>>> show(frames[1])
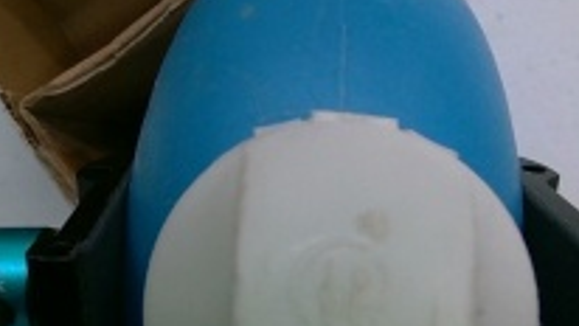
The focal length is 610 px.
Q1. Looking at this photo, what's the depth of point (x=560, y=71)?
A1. 12.9 inches

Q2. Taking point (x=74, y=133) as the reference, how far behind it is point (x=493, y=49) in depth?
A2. 5.9 inches

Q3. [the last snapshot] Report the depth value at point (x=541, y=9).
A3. 12.9 inches

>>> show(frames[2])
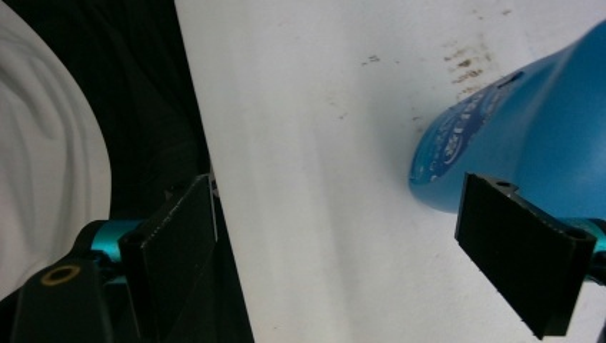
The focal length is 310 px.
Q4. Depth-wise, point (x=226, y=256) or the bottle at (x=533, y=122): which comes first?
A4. the bottle at (x=533, y=122)

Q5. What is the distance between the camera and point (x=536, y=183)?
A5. 4.1 inches

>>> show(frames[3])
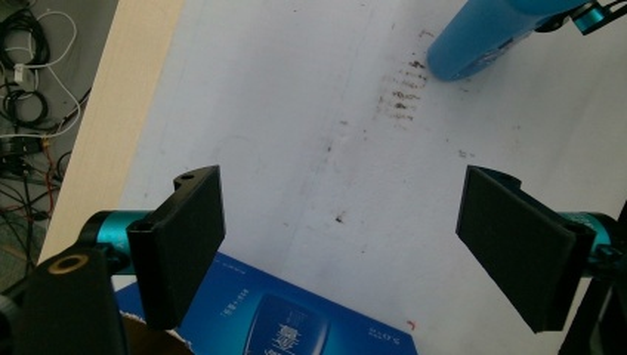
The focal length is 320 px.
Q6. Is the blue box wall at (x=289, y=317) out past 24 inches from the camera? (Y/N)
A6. N

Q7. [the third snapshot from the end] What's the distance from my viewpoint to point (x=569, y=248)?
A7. 3.4 inches

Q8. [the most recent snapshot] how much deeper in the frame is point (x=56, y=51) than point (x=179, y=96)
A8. 32.0 inches

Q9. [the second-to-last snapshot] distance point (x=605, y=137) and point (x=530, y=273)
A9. 2.8 inches

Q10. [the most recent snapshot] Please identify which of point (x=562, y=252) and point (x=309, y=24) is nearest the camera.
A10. point (x=562, y=252)

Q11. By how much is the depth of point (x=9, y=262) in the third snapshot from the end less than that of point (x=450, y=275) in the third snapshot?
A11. 10.1 inches

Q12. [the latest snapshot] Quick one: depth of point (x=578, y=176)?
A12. 12.6 inches

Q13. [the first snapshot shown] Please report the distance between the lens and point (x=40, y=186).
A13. 12.7 inches

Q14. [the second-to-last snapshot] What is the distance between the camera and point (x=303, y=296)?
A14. 10.4 inches

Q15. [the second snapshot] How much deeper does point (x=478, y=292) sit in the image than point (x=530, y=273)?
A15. 7.3 inches

